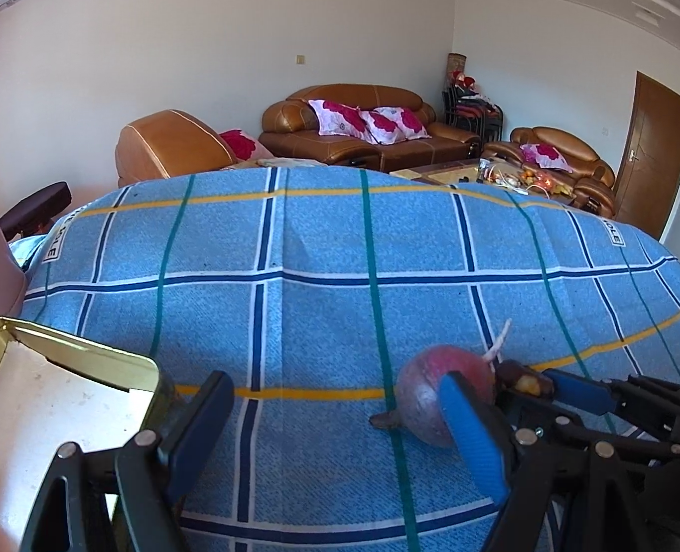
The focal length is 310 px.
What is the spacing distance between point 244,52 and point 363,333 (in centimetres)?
259.8

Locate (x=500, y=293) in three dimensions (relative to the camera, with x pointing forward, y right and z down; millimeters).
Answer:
(212, 124, 12)

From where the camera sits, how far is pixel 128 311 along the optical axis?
0.618ft

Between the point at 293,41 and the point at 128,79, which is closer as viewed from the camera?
the point at 128,79

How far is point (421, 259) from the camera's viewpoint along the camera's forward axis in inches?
8.57

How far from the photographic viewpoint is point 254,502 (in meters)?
0.11

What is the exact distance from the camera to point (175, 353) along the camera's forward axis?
6.79 inches

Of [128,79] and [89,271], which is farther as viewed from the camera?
[128,79]

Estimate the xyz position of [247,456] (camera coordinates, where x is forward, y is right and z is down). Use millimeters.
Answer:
(128, -46, 90)

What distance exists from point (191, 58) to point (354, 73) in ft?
5.35

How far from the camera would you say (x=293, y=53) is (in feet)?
6.95

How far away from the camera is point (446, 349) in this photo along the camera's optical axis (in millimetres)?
137

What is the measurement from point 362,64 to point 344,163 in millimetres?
1624

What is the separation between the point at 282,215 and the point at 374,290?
9.2 centimetres

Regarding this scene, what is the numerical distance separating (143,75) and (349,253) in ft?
7.70

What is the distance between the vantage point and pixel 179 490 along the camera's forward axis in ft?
0.19

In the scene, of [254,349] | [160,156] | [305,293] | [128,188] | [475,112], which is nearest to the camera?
[254,349]

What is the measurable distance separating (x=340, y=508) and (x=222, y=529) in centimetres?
5.7

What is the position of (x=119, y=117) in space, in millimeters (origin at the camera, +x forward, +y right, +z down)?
(1511, -1538, -1155)

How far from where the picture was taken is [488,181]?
1.51 metres

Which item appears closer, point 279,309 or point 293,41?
point 279,309

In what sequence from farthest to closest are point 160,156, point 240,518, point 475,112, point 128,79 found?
point 475,112, point 128,79, point 160,156, point 240,518

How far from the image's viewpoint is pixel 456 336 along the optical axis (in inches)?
7.52
